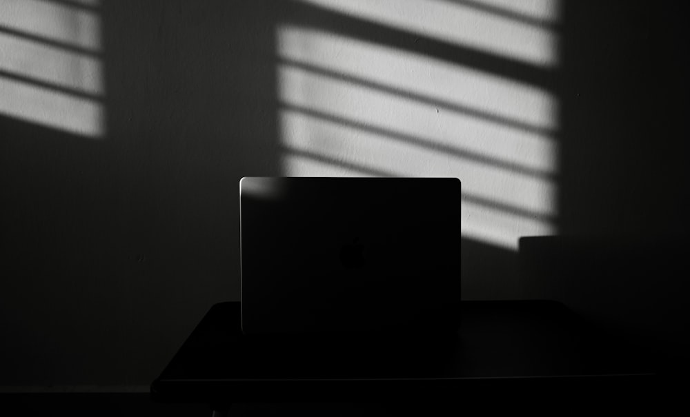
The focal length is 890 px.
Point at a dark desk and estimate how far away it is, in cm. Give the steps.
Pixel: (399, 359)
Edges: (161, 373), (641, 352)
Span in the image = sqrt((641 - 161)^2 + (373 - 352)^2) = 480 px
True span: about 65.9 cm
Depth = focal length * true span / span in the image = 890 * 65.9 / 480 = 122.2 cm
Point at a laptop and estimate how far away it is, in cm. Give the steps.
Pixel: (349, 253)
Edges: (241, 256), (459, 253)
Span in the image = sqrt((459 - 241)^2 + (256 - 253)^2) = 218 px
True span: about 30.6 cm
Depth = focal length * true span / span in the image = 890 * 30.6 / 218 = 124.9 cm
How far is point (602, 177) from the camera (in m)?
1.583
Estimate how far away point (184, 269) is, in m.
1.594
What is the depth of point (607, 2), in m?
1.562
